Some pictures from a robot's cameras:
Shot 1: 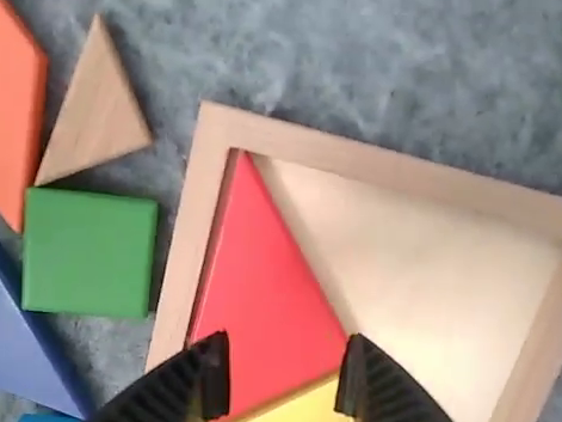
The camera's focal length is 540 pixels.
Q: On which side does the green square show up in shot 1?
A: Left
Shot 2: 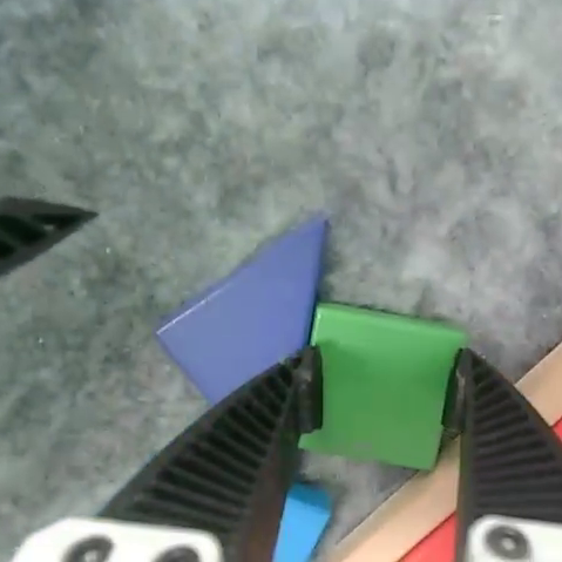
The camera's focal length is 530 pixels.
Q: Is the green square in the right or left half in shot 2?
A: Right
